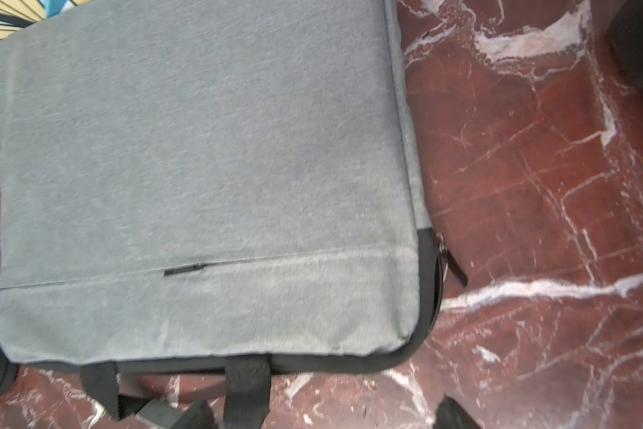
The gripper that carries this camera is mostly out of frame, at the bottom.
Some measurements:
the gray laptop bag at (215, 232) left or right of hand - left
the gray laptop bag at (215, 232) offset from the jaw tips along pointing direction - 15.0 cm
